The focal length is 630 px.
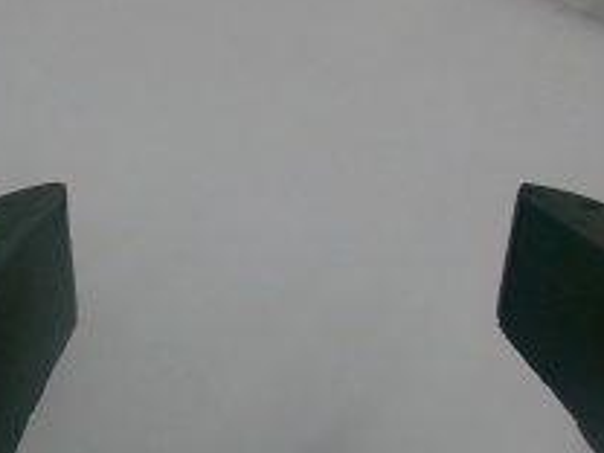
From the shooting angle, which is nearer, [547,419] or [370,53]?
[547,419]

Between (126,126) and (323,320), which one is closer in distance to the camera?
(323,320)

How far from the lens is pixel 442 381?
18.4 cm

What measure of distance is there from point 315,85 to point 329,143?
4.1 centimetres

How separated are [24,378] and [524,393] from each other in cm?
14.9

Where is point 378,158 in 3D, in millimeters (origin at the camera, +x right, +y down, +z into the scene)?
(30, -27, 254)

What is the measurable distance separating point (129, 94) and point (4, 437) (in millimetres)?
202

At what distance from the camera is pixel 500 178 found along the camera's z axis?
0.843ft

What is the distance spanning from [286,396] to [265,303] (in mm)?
32

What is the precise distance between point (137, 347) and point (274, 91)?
141 mm

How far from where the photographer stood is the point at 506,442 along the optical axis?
17.4 centimetres

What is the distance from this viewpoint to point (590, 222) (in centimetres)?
9.2

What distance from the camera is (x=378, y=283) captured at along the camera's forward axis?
20.7 cm

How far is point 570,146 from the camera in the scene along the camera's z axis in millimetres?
281

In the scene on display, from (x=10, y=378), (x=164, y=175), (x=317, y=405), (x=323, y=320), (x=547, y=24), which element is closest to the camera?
(x=10, y=378)

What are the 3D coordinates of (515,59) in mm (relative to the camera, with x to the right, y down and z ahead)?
(107, -84, 329)

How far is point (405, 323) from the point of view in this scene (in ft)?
0.647

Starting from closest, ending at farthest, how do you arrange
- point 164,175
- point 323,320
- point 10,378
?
point 10,378
point 323,320
point 164,175

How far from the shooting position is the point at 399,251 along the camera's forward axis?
0.720 feet

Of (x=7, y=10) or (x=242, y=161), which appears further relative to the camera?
(x=7, y=10)

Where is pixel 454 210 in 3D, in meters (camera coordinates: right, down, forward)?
(0.056, -0.006, 0.239)

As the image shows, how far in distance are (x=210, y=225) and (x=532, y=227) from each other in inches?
5.23

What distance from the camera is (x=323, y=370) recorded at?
180 mm
